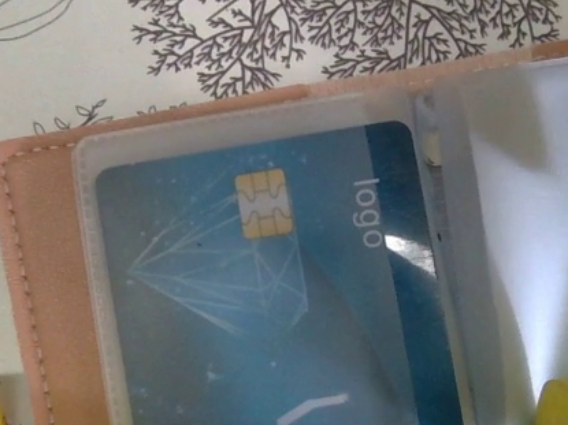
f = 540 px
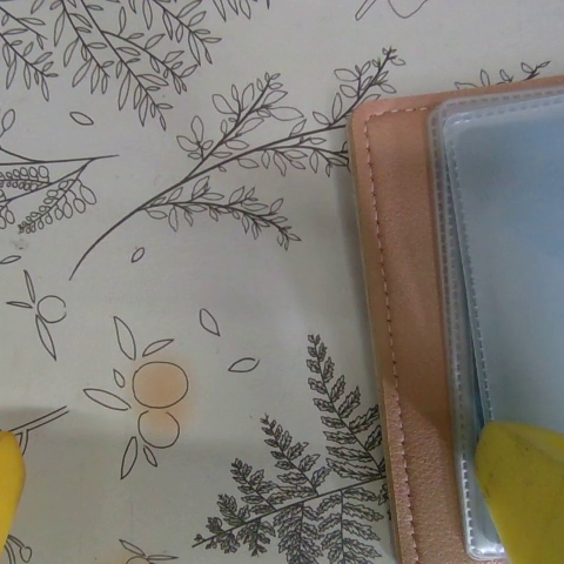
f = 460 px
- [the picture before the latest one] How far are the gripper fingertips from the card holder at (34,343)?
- 2 in.
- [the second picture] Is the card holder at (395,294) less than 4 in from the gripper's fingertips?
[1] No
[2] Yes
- [2]
